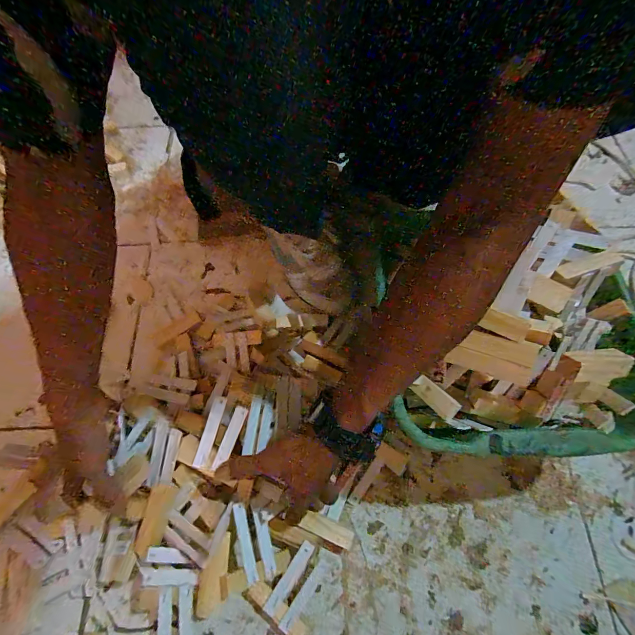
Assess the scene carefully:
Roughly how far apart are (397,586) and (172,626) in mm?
252

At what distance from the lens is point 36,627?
0.383 m

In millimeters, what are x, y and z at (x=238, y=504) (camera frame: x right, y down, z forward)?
(-90, 214, 387)

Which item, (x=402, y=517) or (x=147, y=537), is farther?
(x=402, y=517)

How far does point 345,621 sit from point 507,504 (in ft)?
0.786

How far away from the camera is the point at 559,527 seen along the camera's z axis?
0.416 metres

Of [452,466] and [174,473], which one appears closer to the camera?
[174,473]

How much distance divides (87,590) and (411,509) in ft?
1.262

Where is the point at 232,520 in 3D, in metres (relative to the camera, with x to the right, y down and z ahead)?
(-0.095, 0.228, 0.380)

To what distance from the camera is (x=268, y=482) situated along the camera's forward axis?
1.349 feet

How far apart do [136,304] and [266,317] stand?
21.8cm

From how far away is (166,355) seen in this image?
49.0 centimetres

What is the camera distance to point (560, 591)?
389 millimetres

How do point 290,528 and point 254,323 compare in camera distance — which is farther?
point 254,323

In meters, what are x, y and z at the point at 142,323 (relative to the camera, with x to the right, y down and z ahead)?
(-0.277, 0.010, 0.536)

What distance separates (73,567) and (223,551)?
7.13 inches

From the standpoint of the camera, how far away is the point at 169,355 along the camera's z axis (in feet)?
1.603

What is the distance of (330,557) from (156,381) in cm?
31.1

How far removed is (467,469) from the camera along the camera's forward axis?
0.440 metres

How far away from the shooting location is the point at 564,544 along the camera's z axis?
408 mm

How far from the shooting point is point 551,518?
0.420 m

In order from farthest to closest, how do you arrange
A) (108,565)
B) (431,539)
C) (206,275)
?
(206,275), (431,539), (108,565)

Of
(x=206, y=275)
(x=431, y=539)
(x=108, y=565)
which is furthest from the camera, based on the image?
(x=206, y=275)
